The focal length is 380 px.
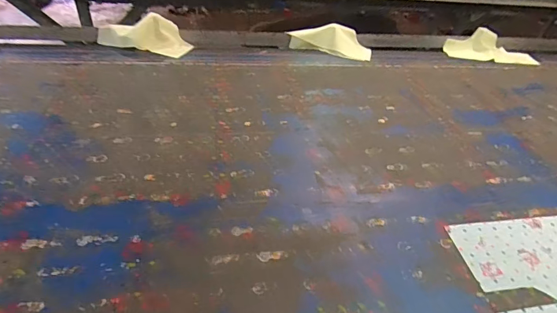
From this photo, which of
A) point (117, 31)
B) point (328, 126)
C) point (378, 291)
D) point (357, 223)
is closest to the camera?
point (378, 291)

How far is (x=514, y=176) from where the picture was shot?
2.572 ft

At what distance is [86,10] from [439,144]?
1622mm

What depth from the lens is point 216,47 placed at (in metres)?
1.120

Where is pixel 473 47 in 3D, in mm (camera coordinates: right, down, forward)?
(650, -363, 1266)

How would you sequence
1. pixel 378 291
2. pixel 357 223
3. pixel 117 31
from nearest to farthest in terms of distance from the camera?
pixel 378 291, pixel 357 223, pixel 117 31

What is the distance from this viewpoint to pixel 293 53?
1116 mm

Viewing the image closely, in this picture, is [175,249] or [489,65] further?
[489,65]

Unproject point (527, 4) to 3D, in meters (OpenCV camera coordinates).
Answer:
(1.229, -0.750, 1.877)

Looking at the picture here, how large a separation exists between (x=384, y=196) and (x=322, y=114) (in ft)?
0.863

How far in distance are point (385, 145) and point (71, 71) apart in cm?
76.0

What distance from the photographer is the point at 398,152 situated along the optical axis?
0.810 m

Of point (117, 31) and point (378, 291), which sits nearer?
point (378, 291)

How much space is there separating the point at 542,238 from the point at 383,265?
12.24 inches

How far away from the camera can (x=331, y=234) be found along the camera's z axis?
62.4 cm

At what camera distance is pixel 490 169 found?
79.3cm

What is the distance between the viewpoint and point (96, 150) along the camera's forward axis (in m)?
0.732

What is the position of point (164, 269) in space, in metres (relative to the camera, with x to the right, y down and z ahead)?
(-0.165, 0.165, 0.550)

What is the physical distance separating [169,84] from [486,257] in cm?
75.2

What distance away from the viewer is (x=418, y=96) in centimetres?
97.8

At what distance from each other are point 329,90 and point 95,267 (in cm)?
66.6

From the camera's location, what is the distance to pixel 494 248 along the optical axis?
2.090 ft

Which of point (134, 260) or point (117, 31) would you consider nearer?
point (134, 260)
